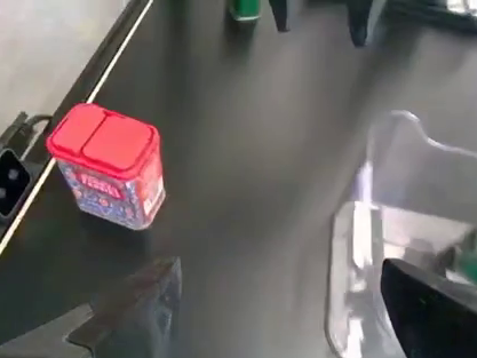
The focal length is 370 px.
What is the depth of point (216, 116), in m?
0.397
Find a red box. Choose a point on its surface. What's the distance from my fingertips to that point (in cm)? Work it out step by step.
Where the fingertips would meet: pixel (283, 270), depth ≈ 10.9 cm
Red box: pixel (108, 166), depth ≈ 24.9 cm
Ahead = object depth - fingertip depth = 24.9 - 10.9 = 14.0 cm
Right of the fingertips ≈ -10.4 cm
Down from the fingertips ≈ -4.6 cm
Total distance = √(ahead² + right² + down²) = √(14.0² + (-10.4)² + (-4.6)²) = 18.0 cm
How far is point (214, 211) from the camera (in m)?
0.337
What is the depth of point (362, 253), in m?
0.333
